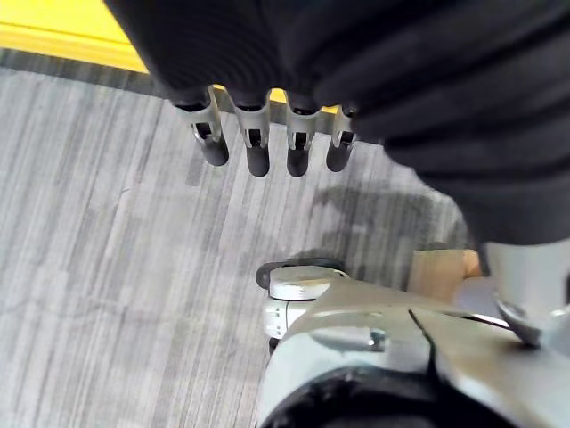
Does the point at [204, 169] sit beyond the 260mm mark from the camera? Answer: yes
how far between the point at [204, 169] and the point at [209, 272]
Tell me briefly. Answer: The straight-line distance between the point at [204, 169] and the point at [209, 272] is 227mm.
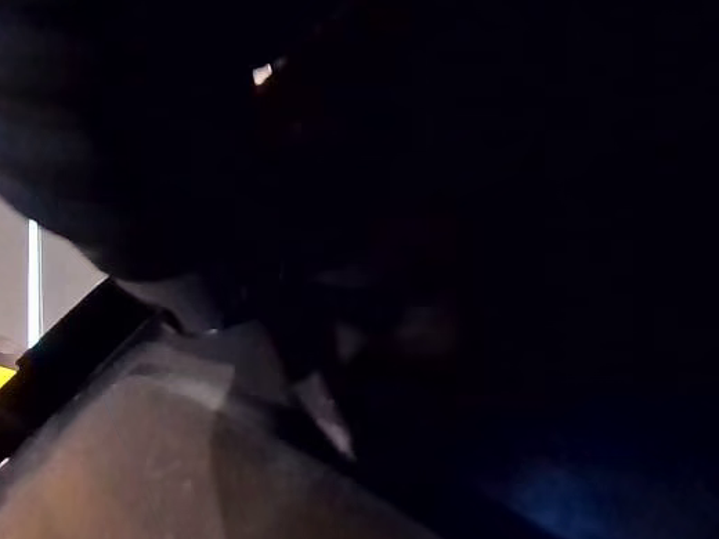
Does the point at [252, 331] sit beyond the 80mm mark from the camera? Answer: yes
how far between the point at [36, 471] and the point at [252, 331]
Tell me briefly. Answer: The straight-line distance between the point at [36, 471] and the point at [252, 331] is 122mm.
